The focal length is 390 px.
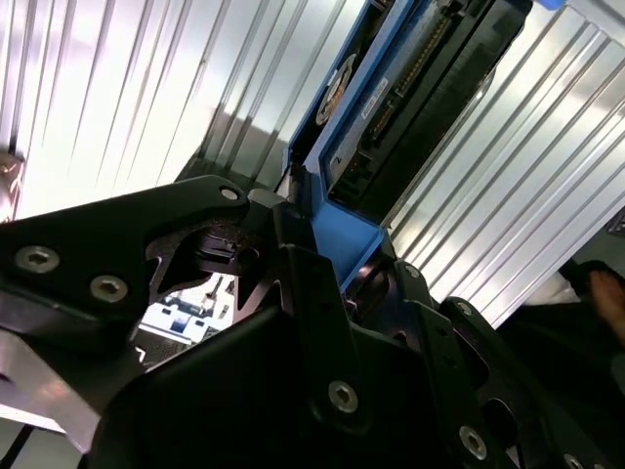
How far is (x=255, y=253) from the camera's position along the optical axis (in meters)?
0.11

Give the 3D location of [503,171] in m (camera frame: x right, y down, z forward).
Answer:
(0.282, -0.089, 0.563)

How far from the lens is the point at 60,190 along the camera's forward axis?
0.57 meters

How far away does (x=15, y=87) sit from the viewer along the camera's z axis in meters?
0.49

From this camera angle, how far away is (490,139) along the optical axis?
0.54 metres

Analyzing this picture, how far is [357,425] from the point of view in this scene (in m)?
0.06

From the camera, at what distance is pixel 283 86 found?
1.627ft

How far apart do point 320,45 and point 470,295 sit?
487 mm

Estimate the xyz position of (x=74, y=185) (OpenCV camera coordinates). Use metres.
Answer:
(-0.347, -0.069, 0.563)

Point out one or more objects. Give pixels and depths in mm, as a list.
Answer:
- disk [411,88]: 113 mm

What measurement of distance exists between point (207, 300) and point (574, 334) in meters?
0.84

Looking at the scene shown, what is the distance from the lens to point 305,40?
0.47 meters

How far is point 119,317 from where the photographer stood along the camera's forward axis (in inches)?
2.49

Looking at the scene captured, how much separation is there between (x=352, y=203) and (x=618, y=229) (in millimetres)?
767

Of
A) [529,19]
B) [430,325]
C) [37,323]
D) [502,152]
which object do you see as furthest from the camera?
[502,152]

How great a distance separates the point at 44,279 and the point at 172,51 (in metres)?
0.49

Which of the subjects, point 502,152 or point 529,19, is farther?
point 502,152

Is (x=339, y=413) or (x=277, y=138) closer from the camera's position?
(x=339, y=413)
